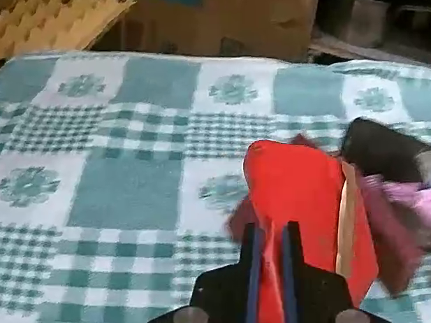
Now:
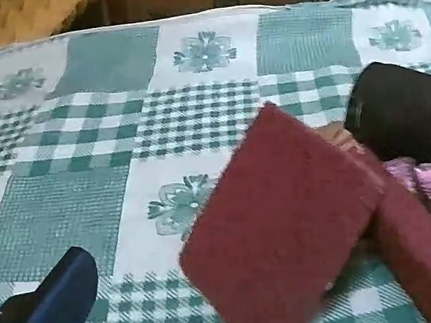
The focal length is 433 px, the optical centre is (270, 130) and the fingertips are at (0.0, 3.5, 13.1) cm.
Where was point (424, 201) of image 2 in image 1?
[385, 200]
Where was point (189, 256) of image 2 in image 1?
[234, 221]
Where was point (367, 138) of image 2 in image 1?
[353, 160]
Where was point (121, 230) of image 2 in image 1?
[180, 203]
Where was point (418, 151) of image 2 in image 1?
[384, 172]
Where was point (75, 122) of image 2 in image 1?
[137, 124]
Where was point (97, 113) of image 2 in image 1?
[154, 121]
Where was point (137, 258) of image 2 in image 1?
[194, 221]
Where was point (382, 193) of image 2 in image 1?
[364, 189]
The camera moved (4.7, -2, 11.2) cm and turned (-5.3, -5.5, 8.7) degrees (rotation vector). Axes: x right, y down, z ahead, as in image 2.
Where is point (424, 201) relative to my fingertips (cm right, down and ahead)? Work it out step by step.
In image 1: (385, 200)
Lens distortion: significant, but it mostly cancels in the depth
With the camera's turn undone = (385, 200) rotated by (5.3, 5.5, -8.7) degrees = (436, 139)
Shift in y = 139 - 201 = -62 px
Pixels from centre = 139 - 130 = 9 px
Depth = (focal length * move down - pixels from centre * move ahead) / shift = (433 * (-2) - 9 * 11.2) / (-62) = (-866 - 100.8) / (-62) = -966.8 / (-62) = 15.6 cm
Right of the camera ~ 5.9 cm
Down from the camera ~ 2.7 cm
From the fingertips = (right, down, depth) - fingertips = (5.9, 2.7, 15.6) - (0.0, 3.5, 13.1) = (5.9, -0.8, 2.5) cm
Between the fingers? no
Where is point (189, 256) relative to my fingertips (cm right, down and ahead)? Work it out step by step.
In image 1: (234, 221)
Lens distortion: small
With the camera's turn undone = (234, 221) rotated by (5.3, 5.5, -8.7) degrees = (287, 181)
Shift in x = 287 - 189 = 98 px
Pixels from centre = 287 - 270 = 17 px
Depth = (focal length * move right - pixels from centre * move ahead) / shift = (433 * 4.7 - 17 * 11.2) / 98 = (2035.1 - 190.4) / 98 = 1844.7 / 98 = 18.8 cm
Right of the camera ~ -3.7 cm
Down from the camera ~ 5.7 cm
From the fingertips = (right, down, depth) - fingertips = (-3.7, 5.7, 18.8) - (0.0, 3.5, 13.1) = (-3.7, 2.2, 5.7) cm
Between the fingers? no
